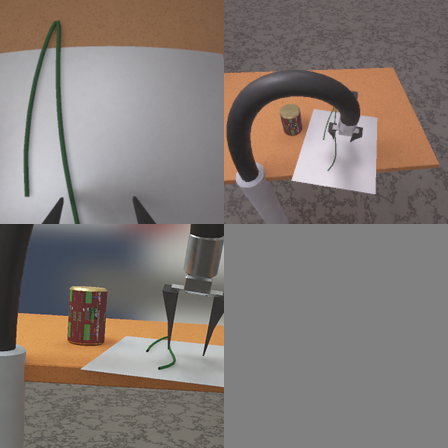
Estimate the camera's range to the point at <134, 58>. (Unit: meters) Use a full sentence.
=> Seen from the camera, the point at <134, 58> lies at a depth of 0.193 m.
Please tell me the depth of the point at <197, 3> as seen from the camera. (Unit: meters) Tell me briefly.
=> The depth of the point at <197, 3> is 0.206 m.
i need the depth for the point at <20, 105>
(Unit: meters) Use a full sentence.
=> Measured from the camera, the point at <20, 105> is 0.186 m away.
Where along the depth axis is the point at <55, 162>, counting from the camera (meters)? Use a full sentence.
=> As far as I can tell, the point at <55, 162> is 0.177 m from the camera.
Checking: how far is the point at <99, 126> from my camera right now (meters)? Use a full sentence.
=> The point at <99, 126> has a depth from the camera of 0.182 m.
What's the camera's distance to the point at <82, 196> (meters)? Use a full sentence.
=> Measured from the camera, the point at <82, 196> is 0.171 m away.
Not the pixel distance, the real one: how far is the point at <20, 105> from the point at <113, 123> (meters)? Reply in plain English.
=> Straight-line distance, the point at <20, 105> to the point at <113, 123>: 0.095 m.
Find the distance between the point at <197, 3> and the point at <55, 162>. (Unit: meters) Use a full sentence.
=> The estimated distance from the point at <55, 162> to the point at <197, 3> is 0.243 m.
